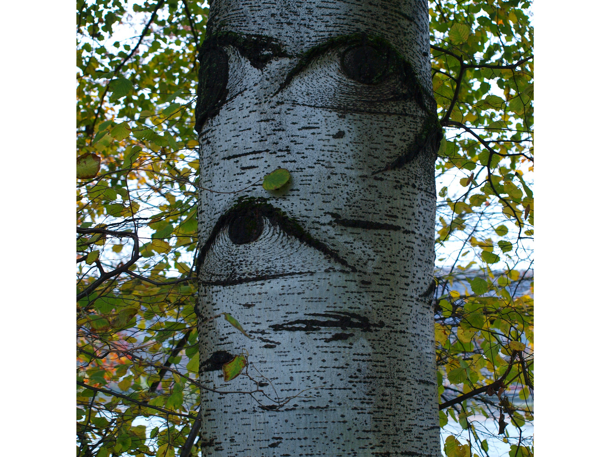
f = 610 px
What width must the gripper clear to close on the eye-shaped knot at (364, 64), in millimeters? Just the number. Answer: 79
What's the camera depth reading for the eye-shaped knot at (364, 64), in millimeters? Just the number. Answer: 1029
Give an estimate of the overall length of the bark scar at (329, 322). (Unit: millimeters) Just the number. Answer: 170
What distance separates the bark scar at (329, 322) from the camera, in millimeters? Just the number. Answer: 912
